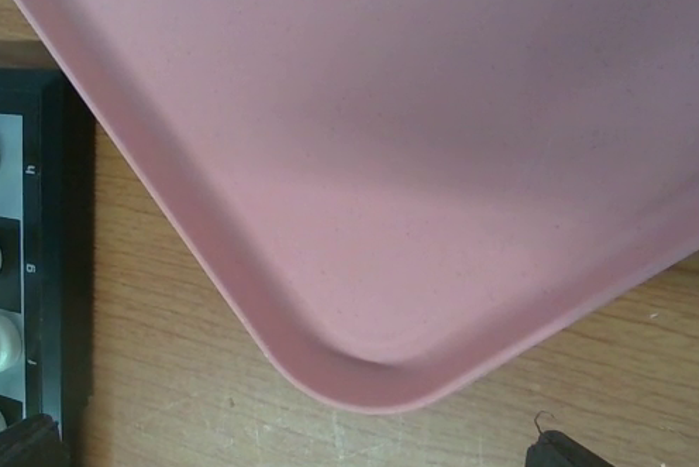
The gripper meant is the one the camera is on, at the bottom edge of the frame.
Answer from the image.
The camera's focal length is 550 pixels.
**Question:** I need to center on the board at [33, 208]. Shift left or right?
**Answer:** left

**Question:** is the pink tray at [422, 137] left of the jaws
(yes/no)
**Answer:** No.

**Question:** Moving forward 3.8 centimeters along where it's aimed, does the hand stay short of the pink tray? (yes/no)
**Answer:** Yes.

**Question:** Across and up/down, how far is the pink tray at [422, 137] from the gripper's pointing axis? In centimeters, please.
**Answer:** right by 3.1 and up by 3.9

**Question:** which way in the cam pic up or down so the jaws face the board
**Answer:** up

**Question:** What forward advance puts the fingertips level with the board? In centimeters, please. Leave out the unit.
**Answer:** 9.0

